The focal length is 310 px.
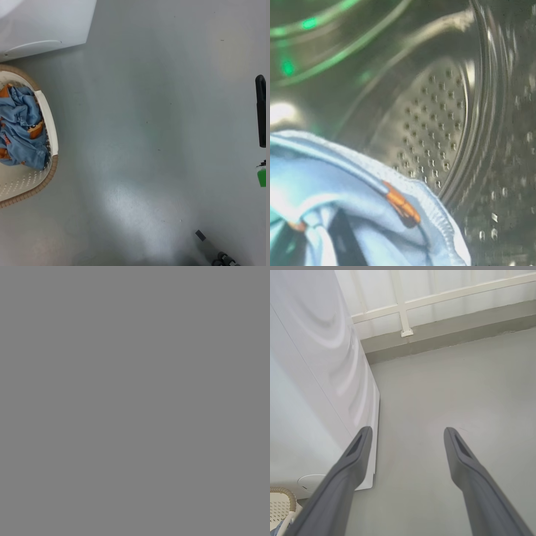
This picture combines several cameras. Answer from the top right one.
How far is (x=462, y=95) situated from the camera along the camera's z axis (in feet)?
1.30

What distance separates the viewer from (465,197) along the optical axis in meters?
0.39

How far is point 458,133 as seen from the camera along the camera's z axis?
1.314ft

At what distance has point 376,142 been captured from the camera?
0.37 metres

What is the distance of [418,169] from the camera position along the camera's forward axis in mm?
392

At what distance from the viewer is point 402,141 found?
382mm
